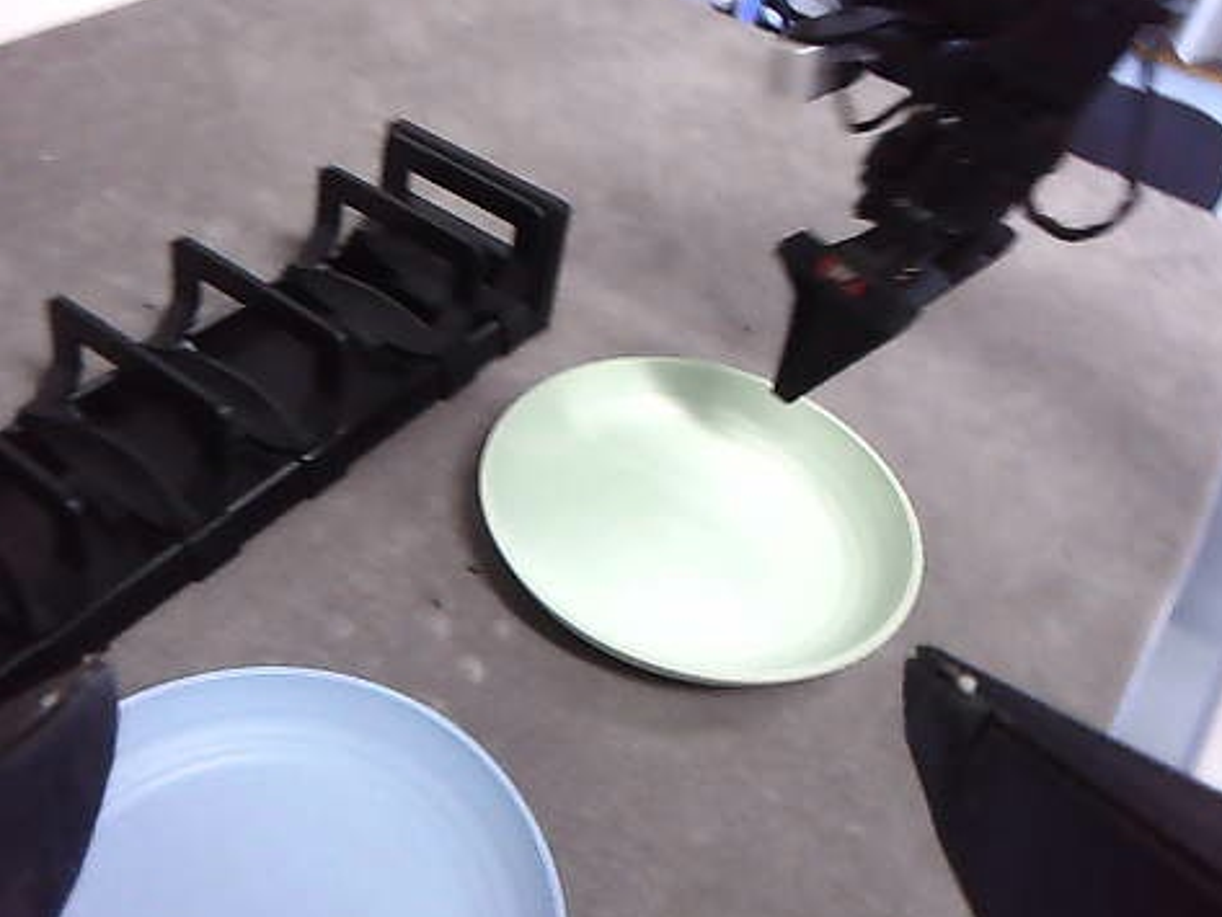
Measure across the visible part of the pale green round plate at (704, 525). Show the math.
Actual size ≈ 19.9 cm
Opposite edges: (497, 426), (903, 619)
Apparent size = √((903 − 497)² + (619 − 426)²) = 450 px
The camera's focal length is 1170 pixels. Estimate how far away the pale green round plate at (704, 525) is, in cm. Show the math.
Depth = focal length × actual size / apparent size = 1170 × 19.9 / 450 = 51.7 cm
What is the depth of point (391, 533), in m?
0.522
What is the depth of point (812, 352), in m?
0.540
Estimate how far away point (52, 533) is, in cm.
43.0
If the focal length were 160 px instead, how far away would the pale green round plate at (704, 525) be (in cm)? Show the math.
Depth = focal length × actual size / apparent size = 160 × 19.9 / 450 = 7.1 cm
